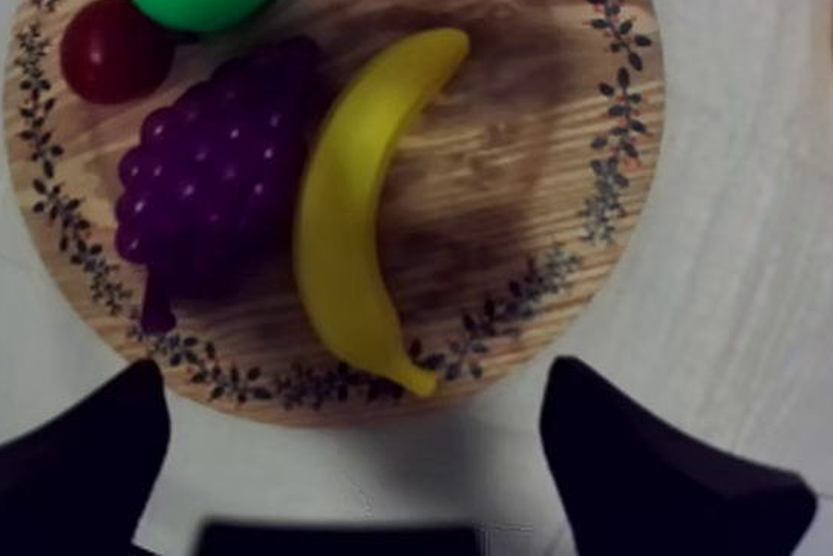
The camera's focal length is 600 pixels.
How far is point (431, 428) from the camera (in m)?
0.274
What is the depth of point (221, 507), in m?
0.289
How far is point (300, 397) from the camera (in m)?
0.264
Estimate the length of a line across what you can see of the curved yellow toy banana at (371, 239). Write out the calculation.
Actual size ≈ 12.9 cm
Opposite edges: (359, 368), (390, 47)
Apparent size = √((390 − 359)² + (368 − 47)²) = 322 px
